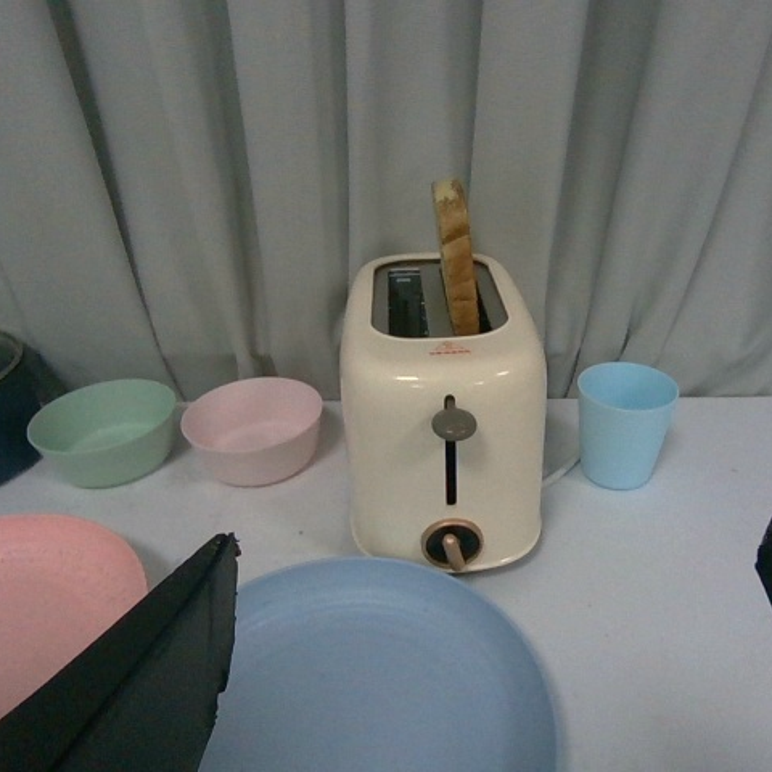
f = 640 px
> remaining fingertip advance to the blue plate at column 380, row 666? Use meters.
Roughly 0.17 m.
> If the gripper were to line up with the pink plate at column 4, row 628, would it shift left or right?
Confirmed: left.
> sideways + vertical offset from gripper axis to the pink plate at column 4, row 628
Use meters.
In the end effector's frame, pointing the fingers straight at the pink plate at column 4, row 628 calls for a shift of 0.27 m left and 0.26 m down.
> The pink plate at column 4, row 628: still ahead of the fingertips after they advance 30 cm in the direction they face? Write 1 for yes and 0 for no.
0
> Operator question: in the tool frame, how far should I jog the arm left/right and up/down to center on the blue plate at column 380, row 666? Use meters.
Move the gripper 0.03 m left and 0.25 m down.
